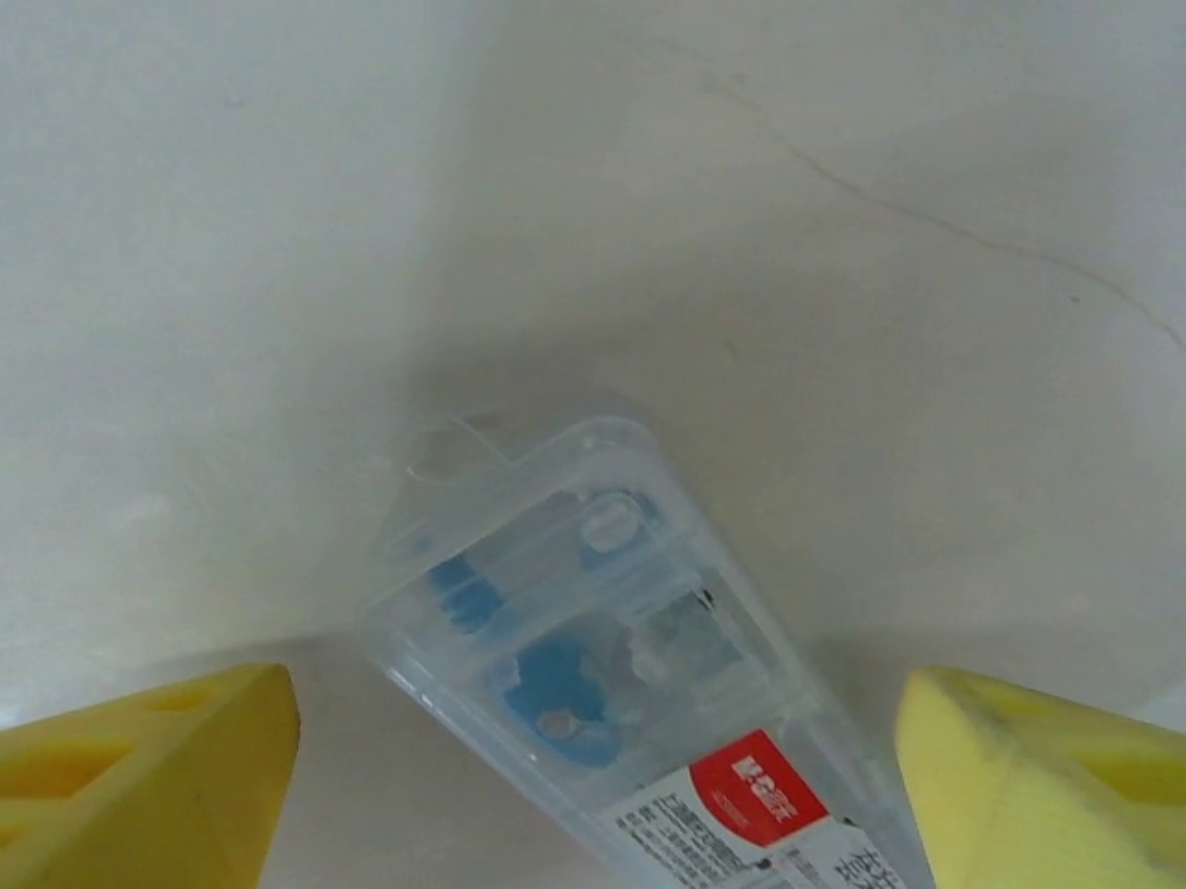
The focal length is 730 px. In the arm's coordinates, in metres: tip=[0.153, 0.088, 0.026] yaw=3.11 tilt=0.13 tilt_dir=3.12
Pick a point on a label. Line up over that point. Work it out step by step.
Label: at (731, 819)
Where the gripper would land: (599, 704)
Gap right in the picture ≈ 0.019 m
Gap up in the picture ≈ -0.021 m
Picture right, in the arm's axes = (cos(yaw), sin(yaw)) = (cos(3.11), sin(3.11)) = (-1.000, 0.032)
Picture up, in the arm's axes = (-sin(yaw), cos(yaw)) = (-0.032, -1.000)
Move = gap right × picture right + gap up × picture up = 0.019 × (-1.000, 0.032) + (-0.021) × (-0.032, -1.000) = (-0.018, 0.022) m
Goal = tip + move = (0.153, 0.088) + (-0.018, 0.022) = (0.135, 0.110) m
Distance to move = √((-0.018)² + 0.022²) = 0.028 m
Lined up before the move (within 0.02 m)? 0.028 ≥ 0.02, so no
